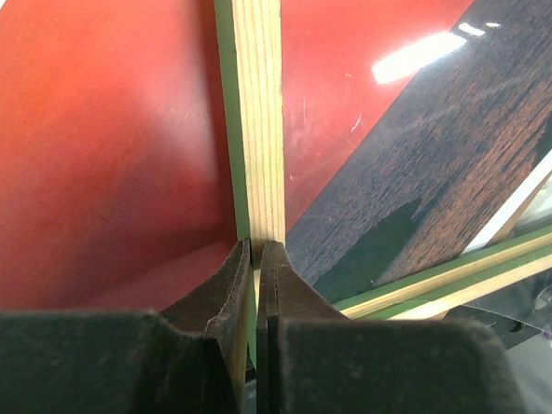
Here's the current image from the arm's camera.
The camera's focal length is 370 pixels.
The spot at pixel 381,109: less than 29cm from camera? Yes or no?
Yes

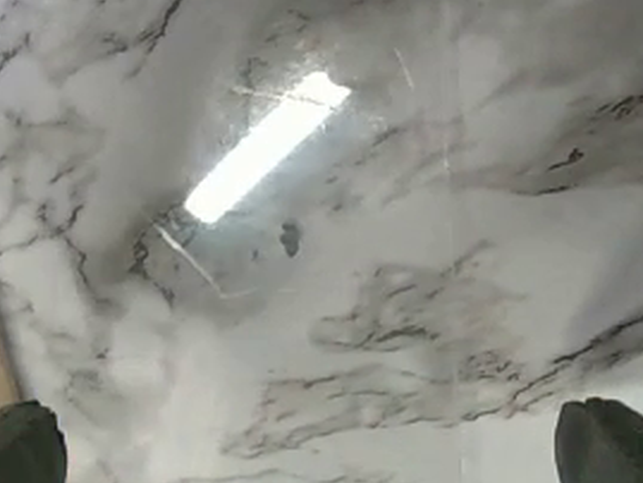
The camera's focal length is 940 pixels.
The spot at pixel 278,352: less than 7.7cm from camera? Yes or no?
No

